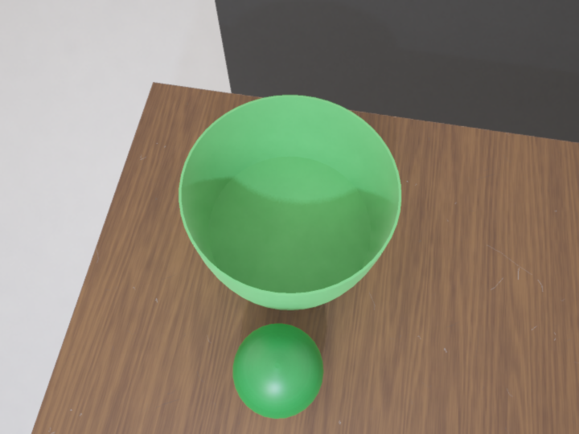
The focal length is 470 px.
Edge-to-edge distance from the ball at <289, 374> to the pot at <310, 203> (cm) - 1.1 cm
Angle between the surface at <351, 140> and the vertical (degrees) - 3 deg
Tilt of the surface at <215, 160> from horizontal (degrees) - 86 deg
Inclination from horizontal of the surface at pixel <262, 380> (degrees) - 24 deg
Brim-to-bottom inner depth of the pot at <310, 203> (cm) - 8.2 cm
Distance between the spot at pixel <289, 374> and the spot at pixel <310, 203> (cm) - 16.3 cm
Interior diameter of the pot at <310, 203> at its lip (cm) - 15.8 cm
